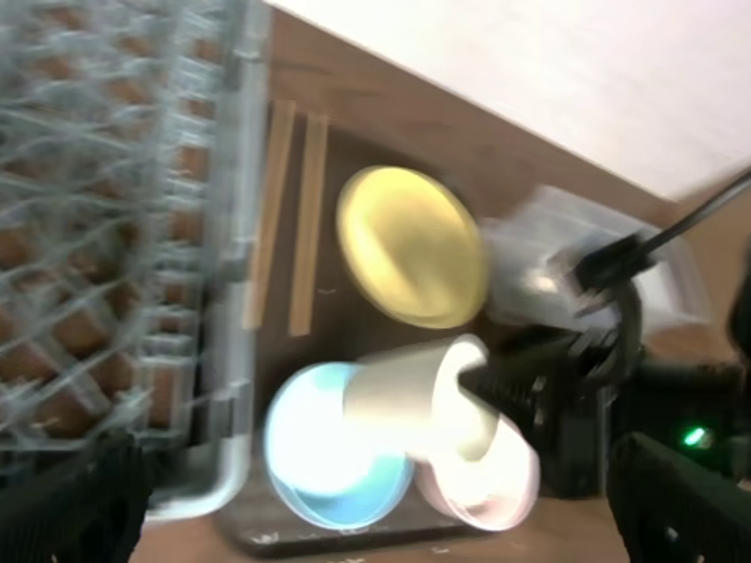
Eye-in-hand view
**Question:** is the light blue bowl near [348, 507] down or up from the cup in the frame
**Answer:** Down.

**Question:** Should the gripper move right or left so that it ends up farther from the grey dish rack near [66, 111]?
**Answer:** Right.

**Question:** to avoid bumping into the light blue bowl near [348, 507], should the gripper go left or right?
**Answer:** Right.

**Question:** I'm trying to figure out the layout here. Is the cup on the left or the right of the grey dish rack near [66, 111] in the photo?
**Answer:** Right.

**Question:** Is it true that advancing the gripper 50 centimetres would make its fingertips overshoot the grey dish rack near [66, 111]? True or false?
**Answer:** True.

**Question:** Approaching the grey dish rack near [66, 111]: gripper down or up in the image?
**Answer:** Up.

